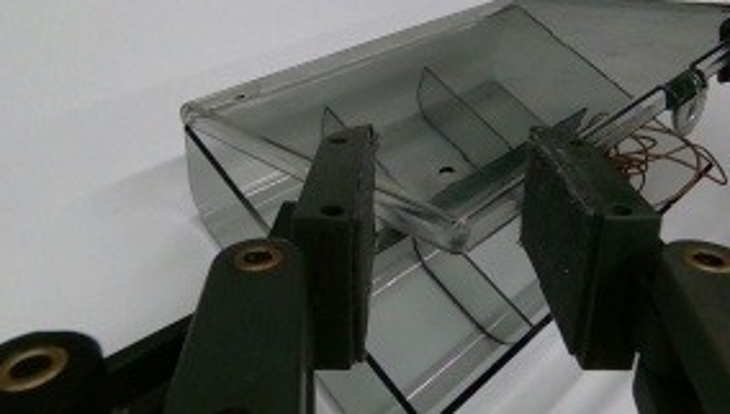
### Camera-wise, the surface at (x=140, y=412) or the surface at (x=510, y=14), which is closer?
the surface at (x=140, y=412)

### Can you tell if the surface at (x=44, y=178) is closer to the camera than the surface at (x=726, y=186)? Write 1 for yes and 0 for no.
1

### Need the farther of the surface at (x=533, y=34) and the surface at (x=474, y=201) from the camera.
the surface at (x=533, y=34)

### If I'm looking through this camera, how far away is the surface at (x=37, y=322)? (in cm) No need to be exact.
around 19 centimeters

